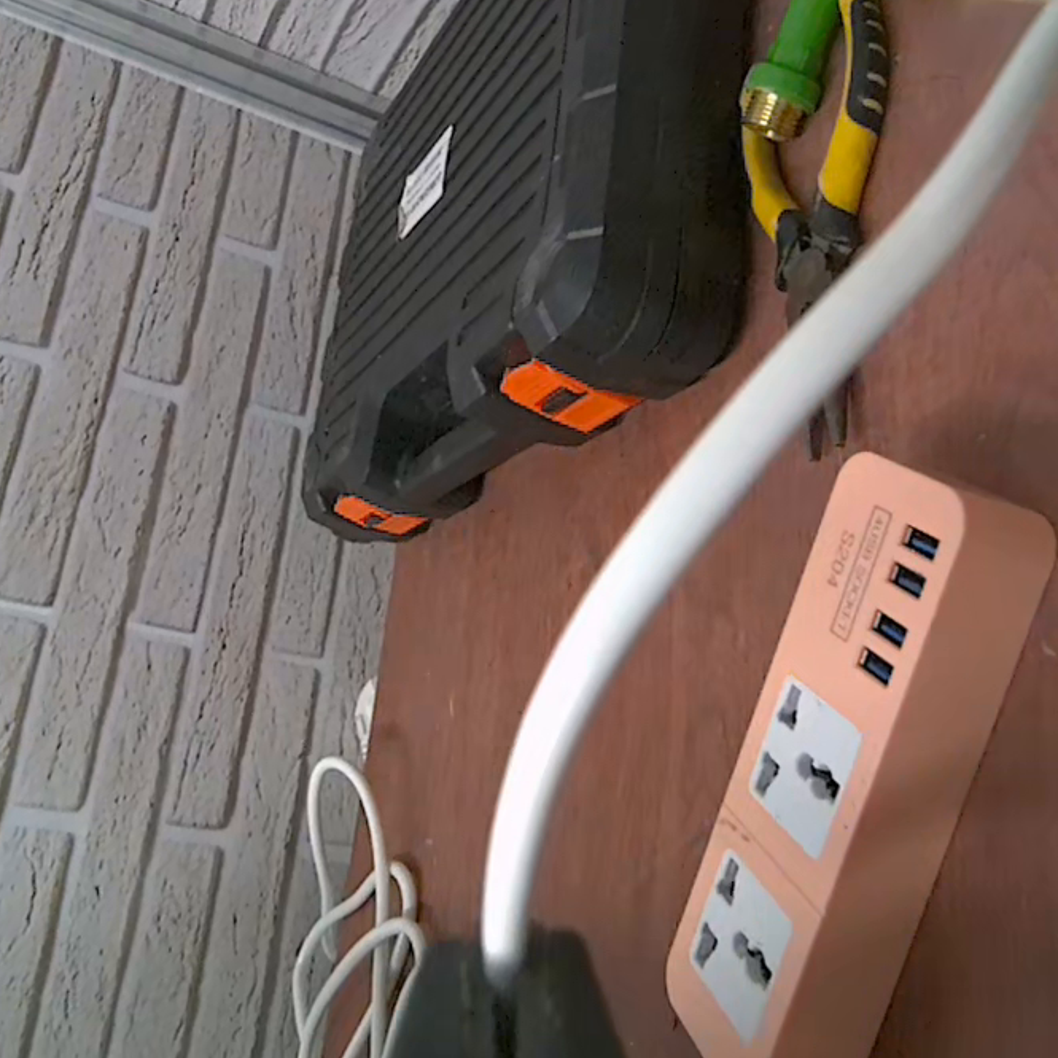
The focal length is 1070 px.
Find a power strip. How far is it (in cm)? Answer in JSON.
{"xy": [851, 781], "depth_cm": 26.6}
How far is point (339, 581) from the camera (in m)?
0.750
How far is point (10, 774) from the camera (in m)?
0.625
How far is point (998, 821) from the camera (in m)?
0.263
